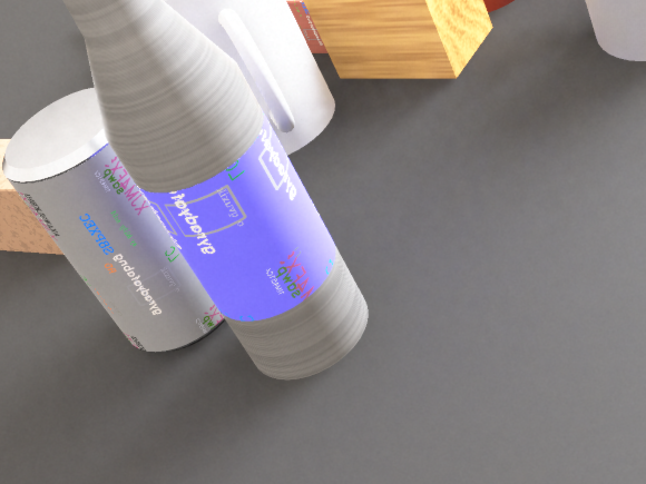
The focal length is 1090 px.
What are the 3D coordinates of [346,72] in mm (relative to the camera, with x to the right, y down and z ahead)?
(15, -105, 675)

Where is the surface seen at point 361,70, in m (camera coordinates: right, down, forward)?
(0.023, -0.105, 0.666)

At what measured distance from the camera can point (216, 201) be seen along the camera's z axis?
1.419ft

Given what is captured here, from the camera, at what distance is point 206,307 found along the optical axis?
1.753ft

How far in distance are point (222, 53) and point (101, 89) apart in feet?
0.160

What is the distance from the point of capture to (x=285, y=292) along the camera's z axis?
18.28 inches

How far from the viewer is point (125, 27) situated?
400 mm

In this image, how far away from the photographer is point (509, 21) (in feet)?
2.141

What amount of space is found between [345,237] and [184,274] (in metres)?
0.088

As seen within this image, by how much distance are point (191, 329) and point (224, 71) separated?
0.159 meters

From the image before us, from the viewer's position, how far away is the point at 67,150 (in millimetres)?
478

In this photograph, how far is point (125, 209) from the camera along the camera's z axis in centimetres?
49.2

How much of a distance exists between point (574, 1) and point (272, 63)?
0.185 meters

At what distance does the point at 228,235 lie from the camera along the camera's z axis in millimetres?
443

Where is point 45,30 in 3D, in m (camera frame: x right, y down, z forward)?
(-0.239, -0.182, 0.951)

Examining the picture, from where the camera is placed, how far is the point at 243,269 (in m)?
0.454

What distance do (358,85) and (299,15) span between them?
0.230 feet
